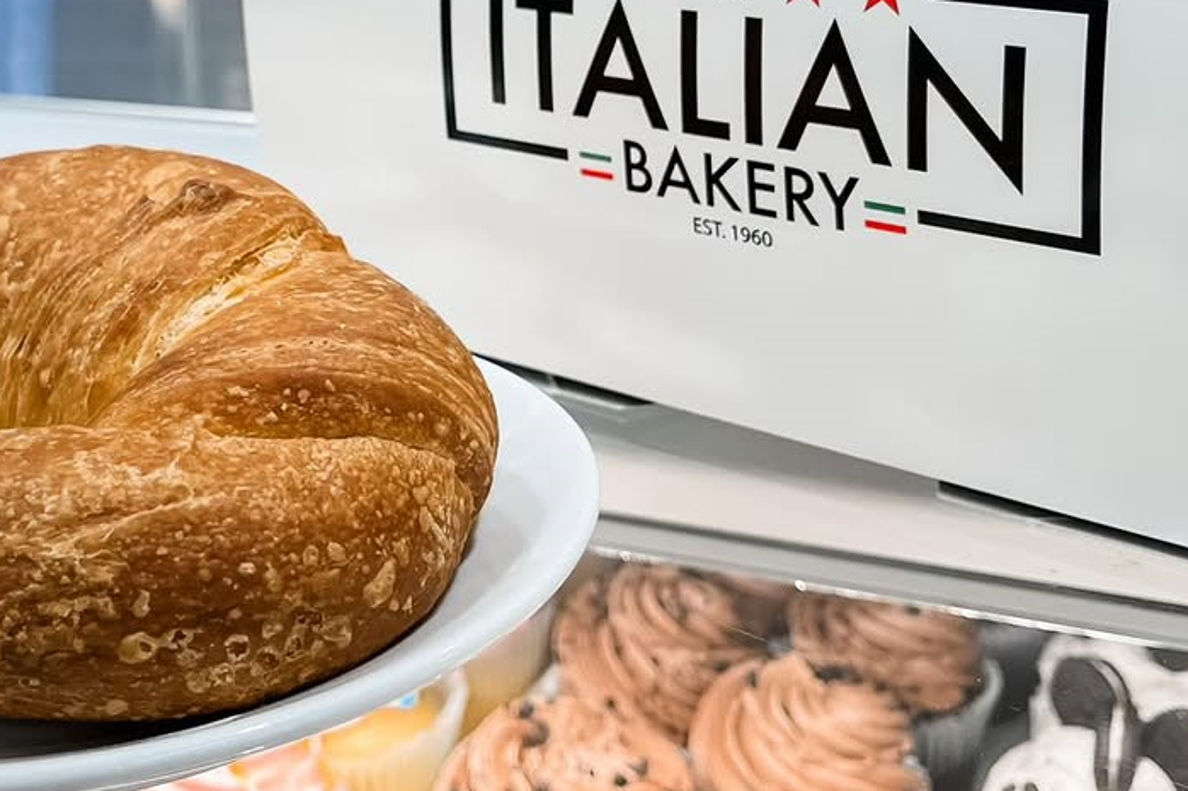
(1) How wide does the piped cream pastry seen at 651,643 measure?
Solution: Roughly 0.060m
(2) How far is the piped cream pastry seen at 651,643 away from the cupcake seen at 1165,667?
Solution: Roughly 0.143m
